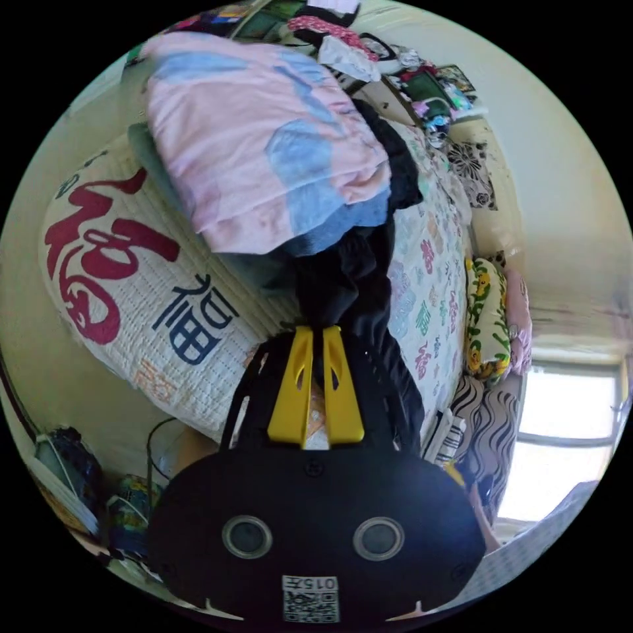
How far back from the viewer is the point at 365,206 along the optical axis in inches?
6.94

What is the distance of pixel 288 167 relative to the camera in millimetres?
87

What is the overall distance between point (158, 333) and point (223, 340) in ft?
0.241

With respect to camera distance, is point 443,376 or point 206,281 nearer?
point 206,281

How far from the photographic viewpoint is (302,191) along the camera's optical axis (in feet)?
0.332

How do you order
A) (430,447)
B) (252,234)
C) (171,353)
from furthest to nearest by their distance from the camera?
(430,447) → (171,353) → (252,234)

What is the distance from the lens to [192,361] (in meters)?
0.170

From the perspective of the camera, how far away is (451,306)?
0.721m

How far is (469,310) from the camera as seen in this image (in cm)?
103.2

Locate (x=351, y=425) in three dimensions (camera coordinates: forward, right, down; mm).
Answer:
(64, 13, 40)

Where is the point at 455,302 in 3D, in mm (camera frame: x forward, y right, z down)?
(774, 685, -96)

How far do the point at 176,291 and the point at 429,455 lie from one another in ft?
3.296

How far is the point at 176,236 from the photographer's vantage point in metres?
0.158

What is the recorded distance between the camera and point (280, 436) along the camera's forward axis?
6.1cm

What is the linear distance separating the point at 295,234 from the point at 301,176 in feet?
0.130

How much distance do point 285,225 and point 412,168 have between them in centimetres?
45.6

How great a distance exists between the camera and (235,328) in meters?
0.203

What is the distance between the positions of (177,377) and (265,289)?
0.141 metres

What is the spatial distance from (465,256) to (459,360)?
2.425 feet

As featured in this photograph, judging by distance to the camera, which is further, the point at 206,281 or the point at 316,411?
the point at 316,411

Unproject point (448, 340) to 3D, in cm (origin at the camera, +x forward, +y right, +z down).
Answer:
(71.0, 58.7, 8.2)

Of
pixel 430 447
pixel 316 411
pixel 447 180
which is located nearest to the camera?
pixel 316 411

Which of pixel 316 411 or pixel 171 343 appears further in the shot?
pixel 316 411
